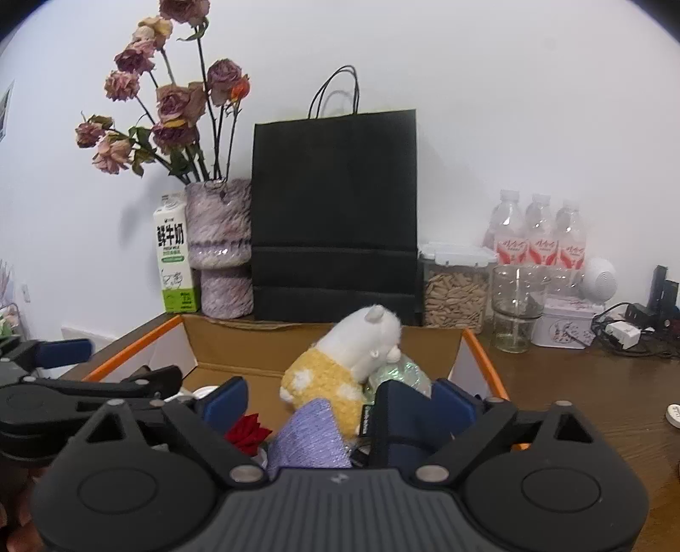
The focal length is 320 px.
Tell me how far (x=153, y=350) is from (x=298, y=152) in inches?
13.02

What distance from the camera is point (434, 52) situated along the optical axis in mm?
404

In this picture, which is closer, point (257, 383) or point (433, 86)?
point (257, 383)

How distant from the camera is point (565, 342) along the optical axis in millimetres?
390

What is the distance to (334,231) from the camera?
444 millimetres

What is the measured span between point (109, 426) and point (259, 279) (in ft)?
1.423

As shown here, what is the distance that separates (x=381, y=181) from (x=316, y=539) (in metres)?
0.423

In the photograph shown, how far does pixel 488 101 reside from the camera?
1.368 feet

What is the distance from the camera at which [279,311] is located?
1.627 ft

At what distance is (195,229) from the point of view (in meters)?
0.473

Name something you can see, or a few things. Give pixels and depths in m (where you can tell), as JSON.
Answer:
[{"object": "yellow sweater", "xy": [328, 382], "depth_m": 0.241}, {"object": "glass", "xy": [516, 310]}, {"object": "purple cloth", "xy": [310, 433], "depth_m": 0.202}, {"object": "cardboard box", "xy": [238, 344], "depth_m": 0.349}, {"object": "red flower", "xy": [246, 433], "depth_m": 0.208}, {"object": "milk carton", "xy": [174, 255], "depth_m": 0.532}]

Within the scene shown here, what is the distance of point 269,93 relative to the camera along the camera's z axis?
1.599 ft

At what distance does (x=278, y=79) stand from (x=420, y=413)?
59.6cm

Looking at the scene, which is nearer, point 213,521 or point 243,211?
point 213,521

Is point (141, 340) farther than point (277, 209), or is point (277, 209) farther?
point (277, 209)

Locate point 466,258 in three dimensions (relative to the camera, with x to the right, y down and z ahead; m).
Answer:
(0.174, -0.066, 0.411)

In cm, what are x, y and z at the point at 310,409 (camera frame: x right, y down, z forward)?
(-2.2, 7.3, 21.4)

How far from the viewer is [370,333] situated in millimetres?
260
